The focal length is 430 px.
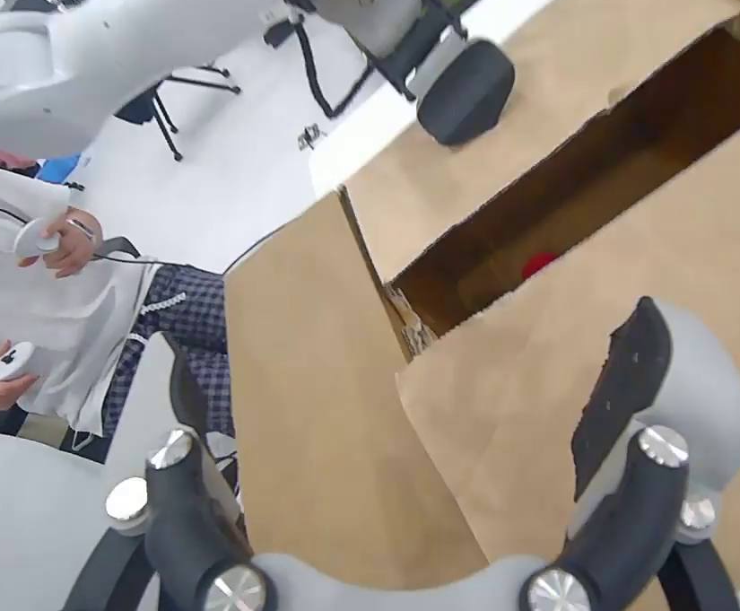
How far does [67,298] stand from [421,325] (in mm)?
792

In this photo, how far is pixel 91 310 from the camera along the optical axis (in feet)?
2.648

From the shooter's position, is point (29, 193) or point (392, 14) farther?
point (29, 193)

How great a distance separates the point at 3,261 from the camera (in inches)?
29.24

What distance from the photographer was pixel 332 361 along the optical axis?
262 mm

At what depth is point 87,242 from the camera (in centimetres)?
81.1

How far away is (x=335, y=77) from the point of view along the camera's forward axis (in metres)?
1.922

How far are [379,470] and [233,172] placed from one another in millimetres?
2121

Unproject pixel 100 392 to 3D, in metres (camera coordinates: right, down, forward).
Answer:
(-0.485, 0.155, 0.802)

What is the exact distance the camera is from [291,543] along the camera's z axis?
0.222m

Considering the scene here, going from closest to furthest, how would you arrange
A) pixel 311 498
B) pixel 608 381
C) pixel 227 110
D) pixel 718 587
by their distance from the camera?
pixel 718 587 → pixel 608 381 → pixel 311 498 → pixel 227 110

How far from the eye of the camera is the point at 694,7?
19.5 cm

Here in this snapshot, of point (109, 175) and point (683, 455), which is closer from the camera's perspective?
point (683, 455)

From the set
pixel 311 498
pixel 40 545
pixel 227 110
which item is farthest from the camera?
pixel 227 110

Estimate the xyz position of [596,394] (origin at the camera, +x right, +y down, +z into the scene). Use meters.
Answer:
(0.052, 0.021, 0.094)

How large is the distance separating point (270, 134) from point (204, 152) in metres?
0.537

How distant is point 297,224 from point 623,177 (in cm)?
28.6

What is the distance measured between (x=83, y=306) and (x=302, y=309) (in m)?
0.702

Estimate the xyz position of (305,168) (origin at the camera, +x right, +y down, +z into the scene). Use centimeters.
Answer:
(-27.0, -55.9, 176.7)

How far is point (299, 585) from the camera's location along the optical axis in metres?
0.061

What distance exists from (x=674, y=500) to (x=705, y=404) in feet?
0.066

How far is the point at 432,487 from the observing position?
19.3 centimetres
